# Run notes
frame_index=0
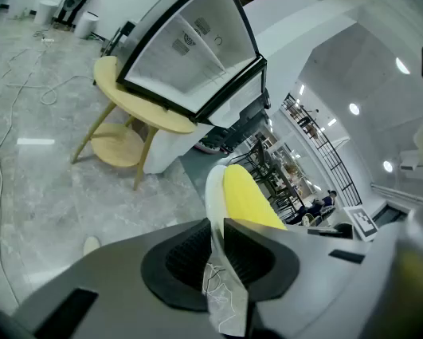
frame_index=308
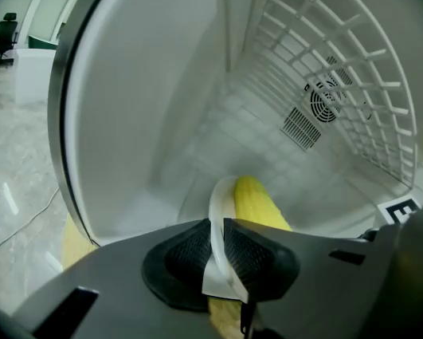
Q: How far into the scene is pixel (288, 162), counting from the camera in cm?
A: 23.1 cm.
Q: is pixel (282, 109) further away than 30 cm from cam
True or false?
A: False.
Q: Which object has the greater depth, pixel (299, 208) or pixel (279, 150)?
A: Pixel (299, 208).
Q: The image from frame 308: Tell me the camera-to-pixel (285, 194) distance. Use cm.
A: 26.9 cm.
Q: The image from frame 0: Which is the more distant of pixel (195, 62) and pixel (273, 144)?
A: Pixel (273, 144).
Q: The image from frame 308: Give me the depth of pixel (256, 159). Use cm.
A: 23.7 cm.
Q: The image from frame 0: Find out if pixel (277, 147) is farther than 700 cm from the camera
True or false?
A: False.
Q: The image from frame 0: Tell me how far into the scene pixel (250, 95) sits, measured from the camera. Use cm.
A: 68.9 cm.
